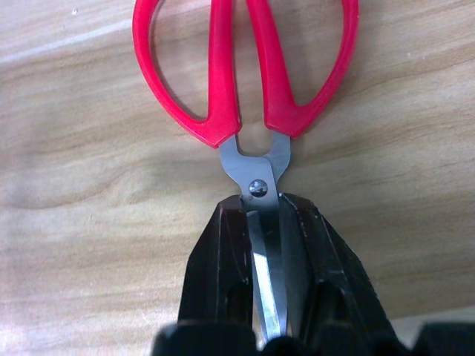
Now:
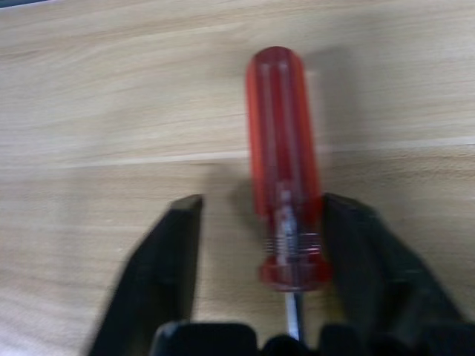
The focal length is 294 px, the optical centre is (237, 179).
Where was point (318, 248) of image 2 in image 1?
on the gripper
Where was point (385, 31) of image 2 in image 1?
out of view
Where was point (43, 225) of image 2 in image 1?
out of view
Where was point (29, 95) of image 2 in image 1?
out of view
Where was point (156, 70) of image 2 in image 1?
out of view
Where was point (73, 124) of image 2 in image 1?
out of view
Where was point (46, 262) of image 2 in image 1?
out of view
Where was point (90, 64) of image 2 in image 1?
out of view
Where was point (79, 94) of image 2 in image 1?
out of view
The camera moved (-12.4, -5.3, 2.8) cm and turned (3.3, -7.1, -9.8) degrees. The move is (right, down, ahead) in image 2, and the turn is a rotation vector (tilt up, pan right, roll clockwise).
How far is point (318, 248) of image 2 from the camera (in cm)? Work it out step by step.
Match in image 1: it moves with the camera, so can't triangulate
Estimated depth ≈ 9.7 cm
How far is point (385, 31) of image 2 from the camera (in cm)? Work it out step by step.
Match in image 1: out of view, so can't triangulate
Estimated depth ≈ 12.6 cm
